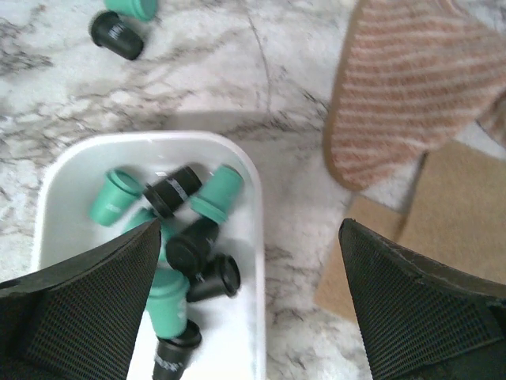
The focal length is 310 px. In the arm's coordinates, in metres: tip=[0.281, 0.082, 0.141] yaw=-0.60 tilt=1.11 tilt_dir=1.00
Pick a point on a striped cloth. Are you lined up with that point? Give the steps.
Striped cloth: at (422, 70)
Where the gripper would land if lowered straight down: (252, 239)
Gap right in the picture ≈ 0.140 m
Gap up in the picture ≈ 0.138 m
Picture right, in the arm's axes = (cos(yaw), sin(yaw)) = (cos(-0.60), sin(-0.60)) = (0.825, -0.565)
Picture up, in the arm's axes = (-sin(yaw), cos(yaw)) = (0.565, 0.825)
Move = gap right × picture right + gap up × picture up = 0.140 × (0.825, -0.565) + 0.138 × (0.565, 0.825) = (0.193, 0.035) m
Target = tip + move = (0.281, 0.082) + (0.193, 0.035) = (0.474, 0.117) m
Length of the move = √(0.193² + 0.035²) = 0.196 m
Lined up (within 0.02 m)? 0.196 ≥ 0.02, so no
